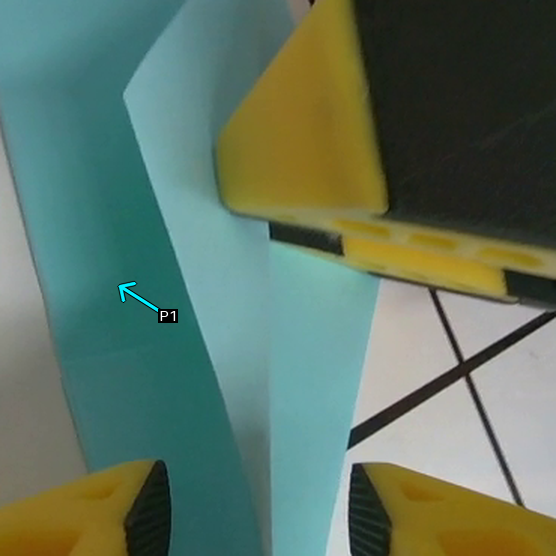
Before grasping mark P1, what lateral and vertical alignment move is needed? The move is 2.9 centimeters left and 1.5 centimeters up.
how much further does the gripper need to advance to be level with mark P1 4.1 centimeters or so.
